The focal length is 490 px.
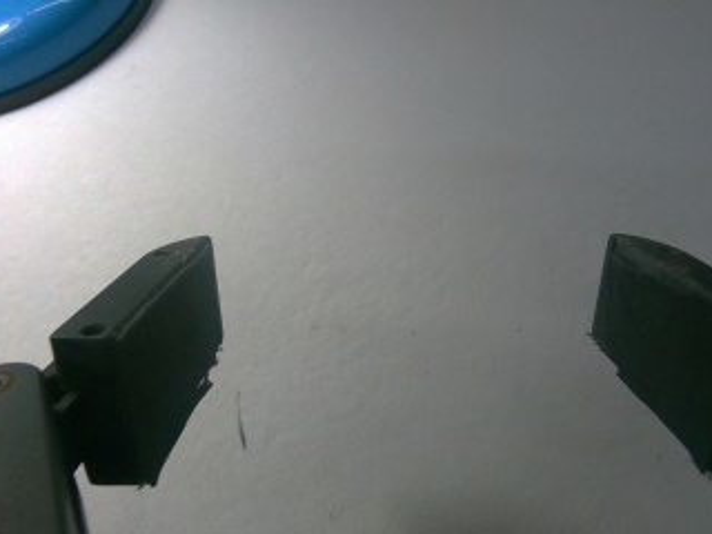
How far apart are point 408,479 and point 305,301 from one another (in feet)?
0.180

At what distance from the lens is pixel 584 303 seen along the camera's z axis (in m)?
0.127

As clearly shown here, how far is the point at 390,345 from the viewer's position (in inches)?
5.10

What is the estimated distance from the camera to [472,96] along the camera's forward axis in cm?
16.9

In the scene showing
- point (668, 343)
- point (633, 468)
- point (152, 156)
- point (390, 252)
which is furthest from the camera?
point (152, 156)

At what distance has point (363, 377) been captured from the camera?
126 millimetres

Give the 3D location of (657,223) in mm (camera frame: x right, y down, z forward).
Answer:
(87, -13, 136)

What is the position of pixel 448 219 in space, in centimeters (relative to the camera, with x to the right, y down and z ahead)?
(2.8, -1.5, 14.6)

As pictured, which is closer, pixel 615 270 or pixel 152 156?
pixel 615 270

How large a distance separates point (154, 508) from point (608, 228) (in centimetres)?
14.2

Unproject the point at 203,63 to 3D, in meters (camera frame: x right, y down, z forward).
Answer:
(-0.062, -0.083, 0.199)

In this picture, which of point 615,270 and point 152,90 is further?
point 152,90

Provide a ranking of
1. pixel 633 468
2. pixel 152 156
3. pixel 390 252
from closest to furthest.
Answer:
pixel 633 468 → pixel 390 252 → pixel 152 156

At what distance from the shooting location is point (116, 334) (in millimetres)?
65

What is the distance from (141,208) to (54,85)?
0.273 feet

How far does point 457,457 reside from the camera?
114 millimetres

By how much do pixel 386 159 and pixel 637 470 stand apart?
0.368 feet

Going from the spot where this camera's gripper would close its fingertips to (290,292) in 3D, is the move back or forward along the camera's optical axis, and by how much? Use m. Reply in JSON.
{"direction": "forward", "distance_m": 0.030}

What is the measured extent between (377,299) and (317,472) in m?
0.048

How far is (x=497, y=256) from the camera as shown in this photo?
13.8 centimetres

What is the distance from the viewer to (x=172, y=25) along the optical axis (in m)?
0.214

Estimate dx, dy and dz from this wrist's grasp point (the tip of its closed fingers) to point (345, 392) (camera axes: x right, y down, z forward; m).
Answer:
(-0.015, 0.026, 0.013)

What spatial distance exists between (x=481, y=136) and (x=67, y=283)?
141 mm

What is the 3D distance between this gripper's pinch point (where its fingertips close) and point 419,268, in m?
0.029

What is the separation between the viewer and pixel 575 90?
164mm

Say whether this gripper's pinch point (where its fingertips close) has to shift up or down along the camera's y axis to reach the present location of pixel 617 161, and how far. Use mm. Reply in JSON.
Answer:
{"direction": "up", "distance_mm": 39}

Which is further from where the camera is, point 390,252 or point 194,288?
point 390,252
